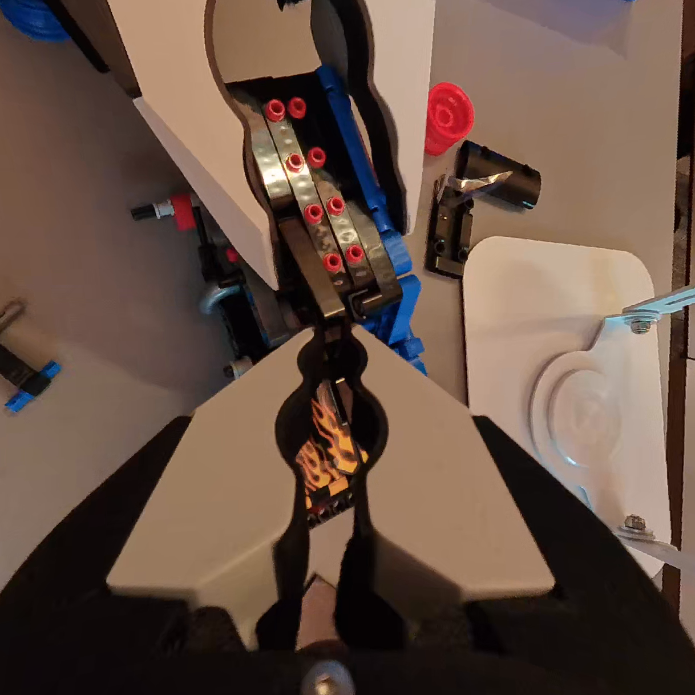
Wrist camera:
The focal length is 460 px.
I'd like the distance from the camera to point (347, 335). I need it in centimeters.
about 12.6 cm
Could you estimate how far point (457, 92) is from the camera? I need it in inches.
about 10.5 in
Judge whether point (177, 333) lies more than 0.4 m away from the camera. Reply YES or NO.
NO
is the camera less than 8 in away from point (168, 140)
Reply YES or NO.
YES
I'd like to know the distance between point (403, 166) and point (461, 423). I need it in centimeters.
about 8.8 cm
